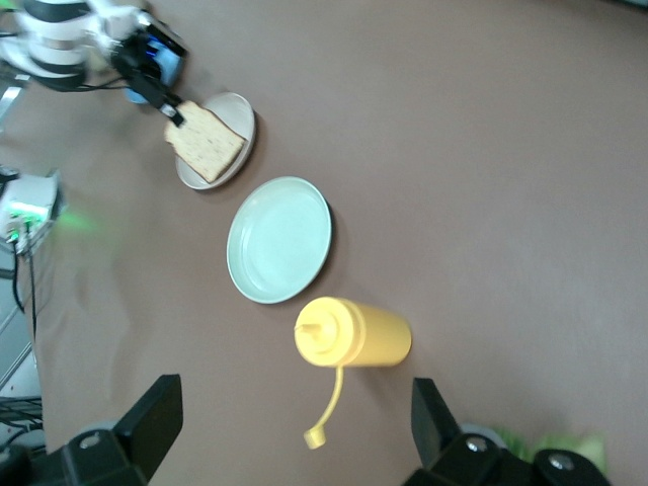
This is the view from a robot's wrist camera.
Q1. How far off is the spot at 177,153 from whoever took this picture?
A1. 29.2 inches

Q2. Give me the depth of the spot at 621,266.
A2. 15.2 inches

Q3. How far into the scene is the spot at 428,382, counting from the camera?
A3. 5.6 inches

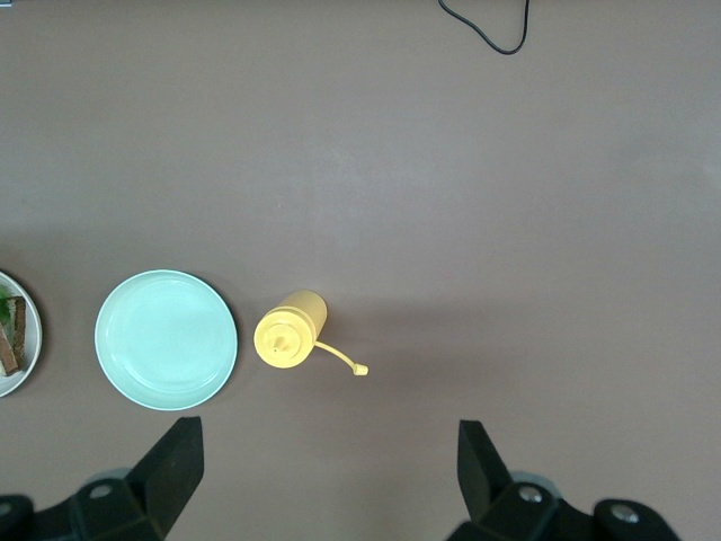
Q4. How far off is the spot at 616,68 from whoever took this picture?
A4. 23.1 inches

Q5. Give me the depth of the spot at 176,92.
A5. 23.4 inches

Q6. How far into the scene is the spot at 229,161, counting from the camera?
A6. 23.7 inches

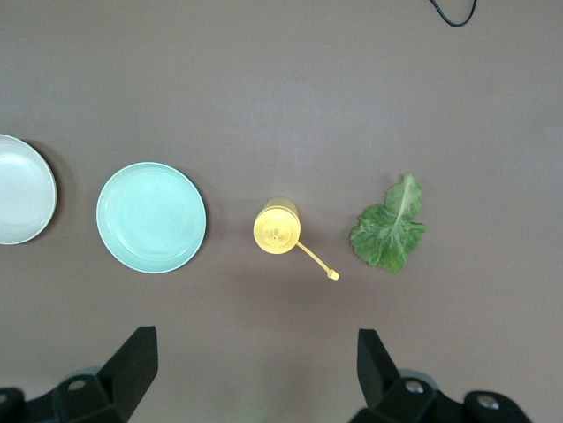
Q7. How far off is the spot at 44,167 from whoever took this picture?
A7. 24.0 inches

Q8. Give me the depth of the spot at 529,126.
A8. 22.6 inches

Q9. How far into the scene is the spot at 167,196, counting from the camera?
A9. 24.2 inches

